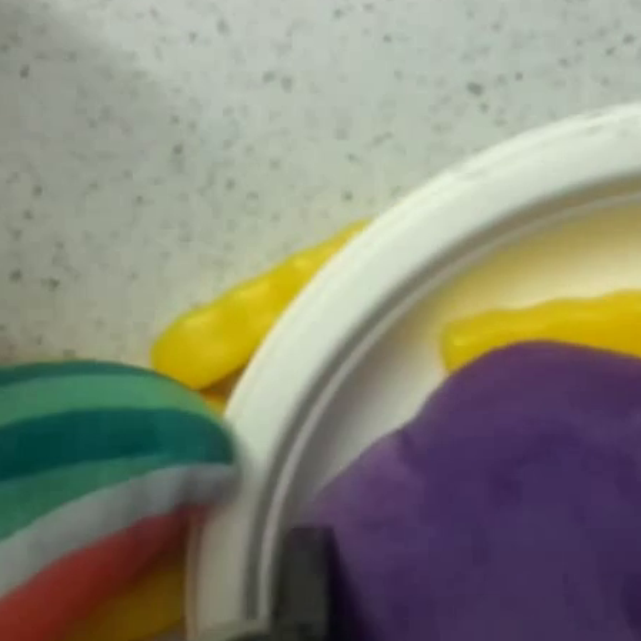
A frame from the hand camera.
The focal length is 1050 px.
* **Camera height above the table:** 19.2 centimeters
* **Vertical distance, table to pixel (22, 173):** 0.0 centimeters
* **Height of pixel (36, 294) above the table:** 0.0 centimeters
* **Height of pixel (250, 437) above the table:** 2.4 centimeters
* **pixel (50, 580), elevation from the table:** 5.5 centimeters
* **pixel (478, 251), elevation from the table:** 1.7 centimeters
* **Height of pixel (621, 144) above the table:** 2.1 centimeters
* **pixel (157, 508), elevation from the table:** 4.6 centimeters
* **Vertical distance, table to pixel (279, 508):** 2.3 centimeters
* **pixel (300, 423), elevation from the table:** 2.2 centimeters
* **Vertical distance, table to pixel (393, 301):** 2.0 centimeters
